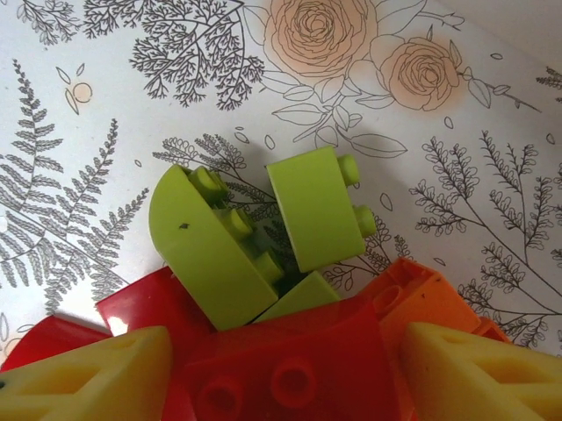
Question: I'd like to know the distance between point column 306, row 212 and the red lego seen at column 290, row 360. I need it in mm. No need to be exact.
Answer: 38 mm.

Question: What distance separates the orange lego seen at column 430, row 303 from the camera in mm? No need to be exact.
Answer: 94 mm.

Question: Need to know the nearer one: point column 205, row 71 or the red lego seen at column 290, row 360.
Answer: The red lego seen at column 290, row 360.

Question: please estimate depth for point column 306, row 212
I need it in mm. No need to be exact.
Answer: 94 mm.

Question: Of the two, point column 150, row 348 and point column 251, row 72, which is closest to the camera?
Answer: Point column 150, row 348.

